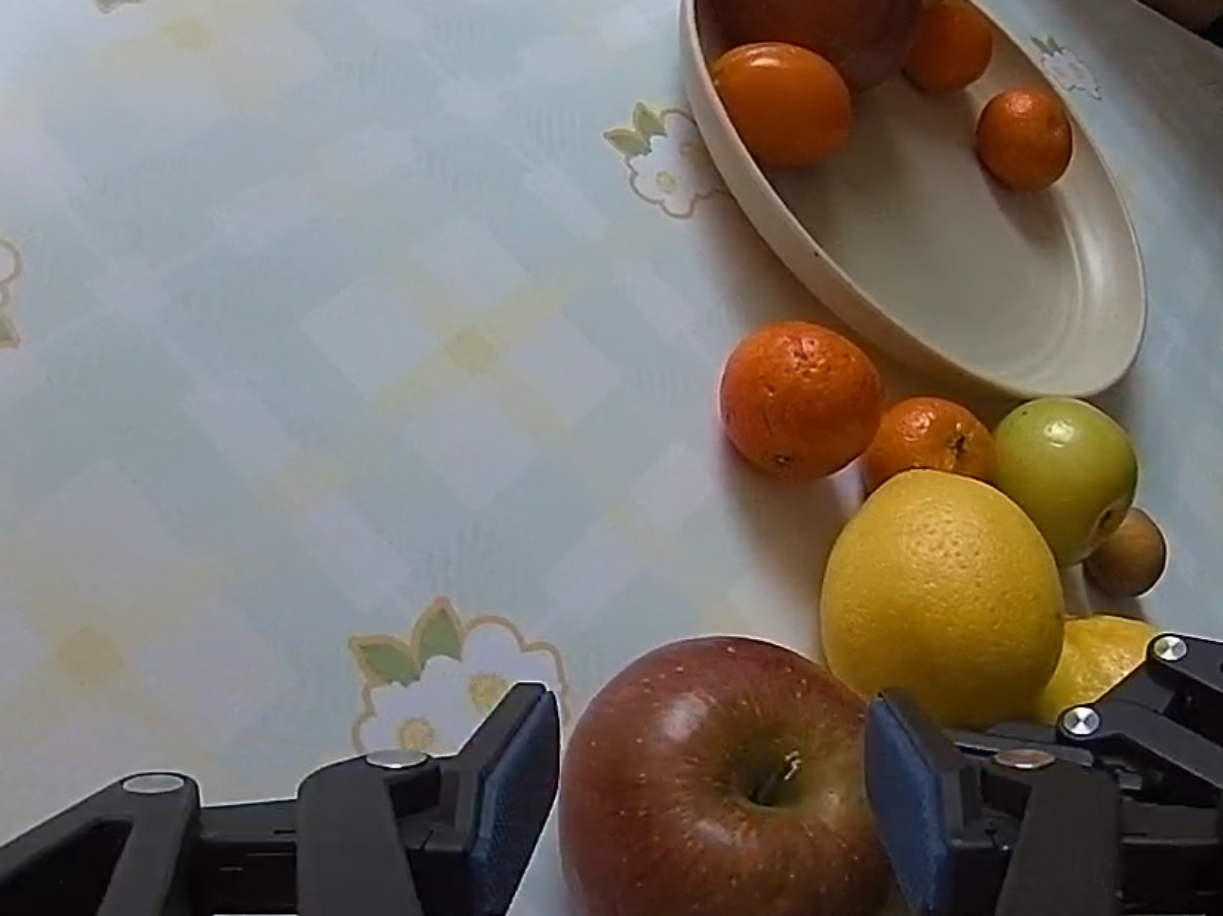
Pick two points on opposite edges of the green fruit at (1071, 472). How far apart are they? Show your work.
Real span ≈ 4.2 cm
Endpoints: (1018, 405), (1114, 525)
Span in the image = √((1114 − 1018)² + (525 − 405)²) = 154 px
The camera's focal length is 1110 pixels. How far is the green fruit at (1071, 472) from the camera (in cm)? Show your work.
Depth = focal length × real span ÷ span in the image = 1110 × 4.2 ÷ 154 = 30.3 cm
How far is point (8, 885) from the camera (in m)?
0.073
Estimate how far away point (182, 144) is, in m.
0.220
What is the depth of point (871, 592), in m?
0.234
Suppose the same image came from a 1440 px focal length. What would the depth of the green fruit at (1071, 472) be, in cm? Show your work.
Depth = focal length × real span ÷ span in the image = 1440 × 4.2 ÷ 154 = 39.3 cm
